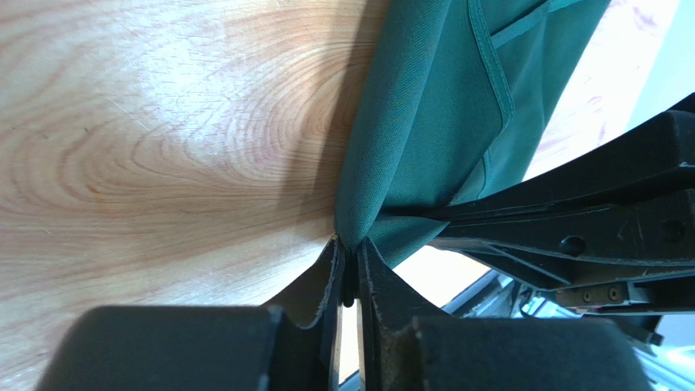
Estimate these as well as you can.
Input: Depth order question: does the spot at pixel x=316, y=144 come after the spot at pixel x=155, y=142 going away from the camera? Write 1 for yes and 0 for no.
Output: 1
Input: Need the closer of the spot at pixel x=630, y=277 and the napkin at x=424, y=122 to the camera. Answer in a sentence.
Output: Comparing the spot at pixel x=630, y=277 with the napkin at x=424, y=122, the nearer to the camera is the spot at pixel x=630, y=277.
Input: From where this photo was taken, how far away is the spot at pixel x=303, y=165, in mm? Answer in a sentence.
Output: The z-distance from the camera to the spot at pixel x=303, y=165 is 137 millimetres.
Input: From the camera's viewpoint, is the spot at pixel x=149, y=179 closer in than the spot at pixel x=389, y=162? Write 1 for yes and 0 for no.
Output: 1
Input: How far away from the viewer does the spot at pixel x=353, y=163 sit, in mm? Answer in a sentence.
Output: From the look of it, the spot at pixel x=353, y=163 is 140 millimetres from the camera.
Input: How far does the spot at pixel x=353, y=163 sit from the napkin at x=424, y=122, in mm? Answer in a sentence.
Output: Measured in 3D, the distance from the napkin at x=424, y=122 to the spot at pixel x=353, y=163 is 54 millimetres.
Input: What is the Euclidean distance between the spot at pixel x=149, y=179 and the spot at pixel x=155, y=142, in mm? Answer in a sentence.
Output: The straight-line distance between the spot at pixel x=149, y=179 and the spot at pixel x=155, y=142 is 11 millimetres.
